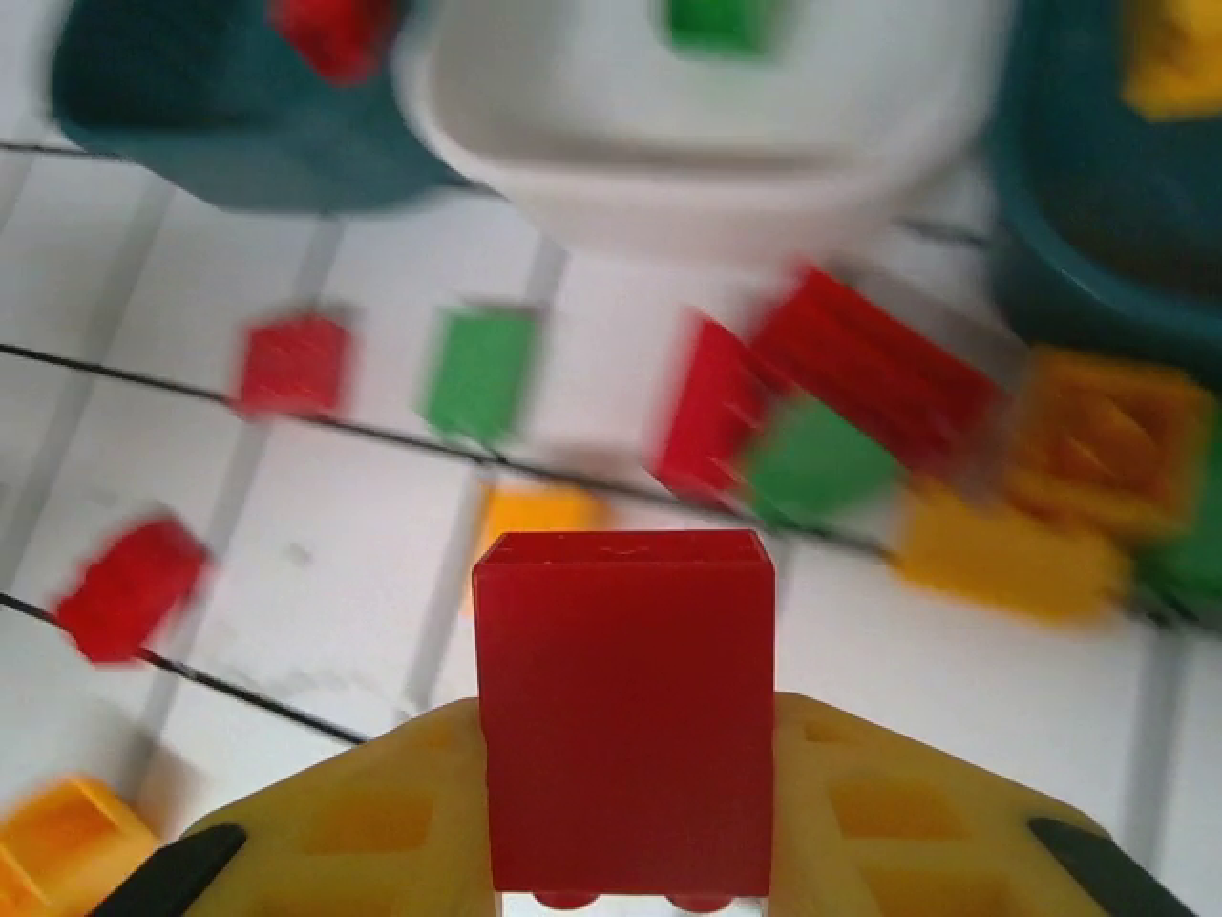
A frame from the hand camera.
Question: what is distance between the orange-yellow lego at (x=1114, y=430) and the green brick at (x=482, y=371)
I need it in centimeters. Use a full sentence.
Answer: The distance from the orange-yellow lego at (x=1114, y=430) to the green brick at (x=482, y=371) is 17.5 centimetres.

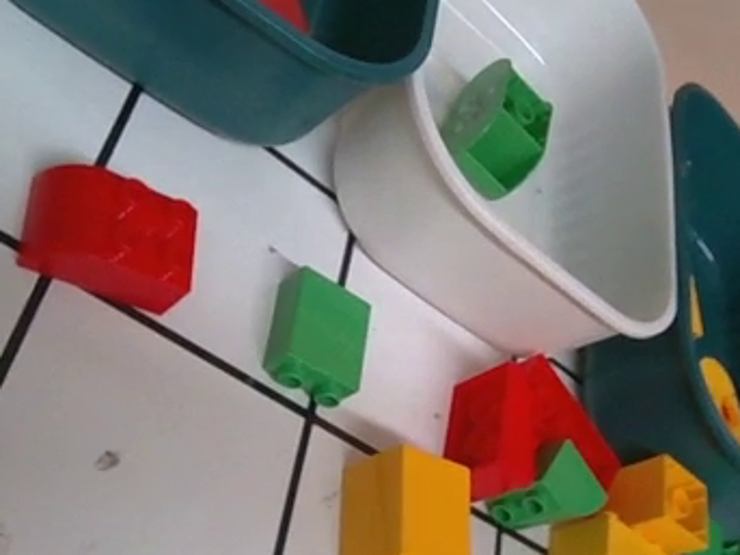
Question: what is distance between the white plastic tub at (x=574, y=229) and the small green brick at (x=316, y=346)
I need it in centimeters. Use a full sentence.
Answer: The distance from the white plastic tub at (x=574, y=229) to the small green brick at (x=316, y=346) is 20.4 centimetres.

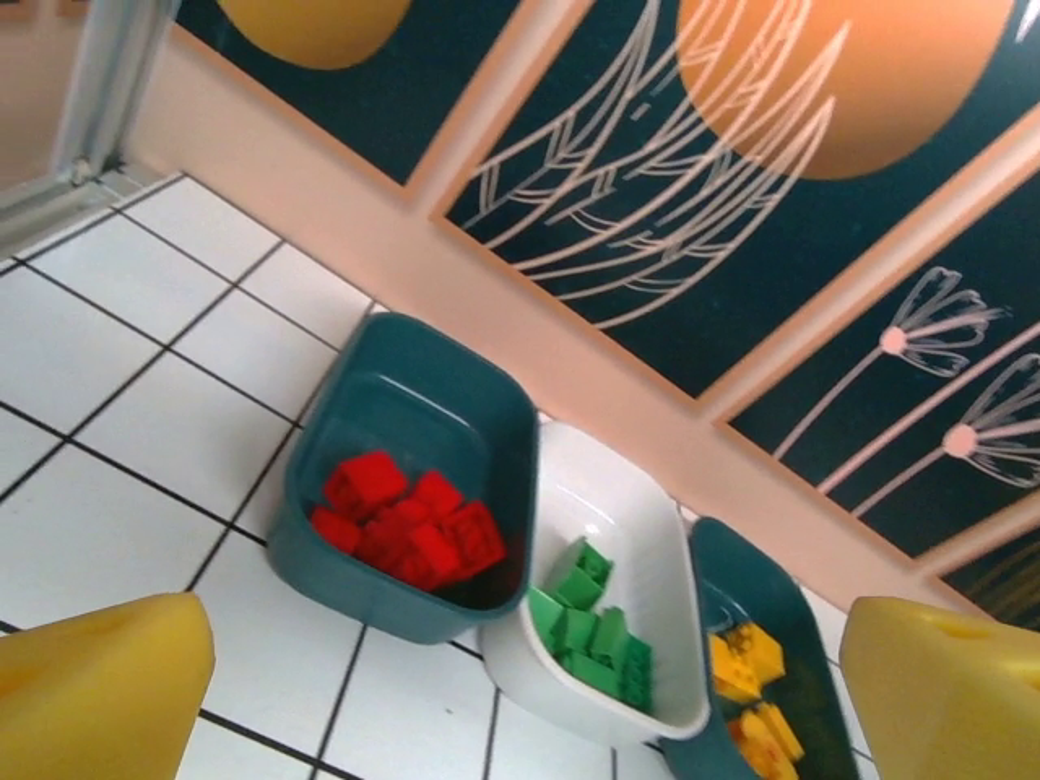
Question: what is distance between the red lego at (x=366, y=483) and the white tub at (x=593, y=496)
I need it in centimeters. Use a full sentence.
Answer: The distance from the red lego at (x=366, y=483) to the white tub at (x=593, y=496) is 24.5 centimetres.

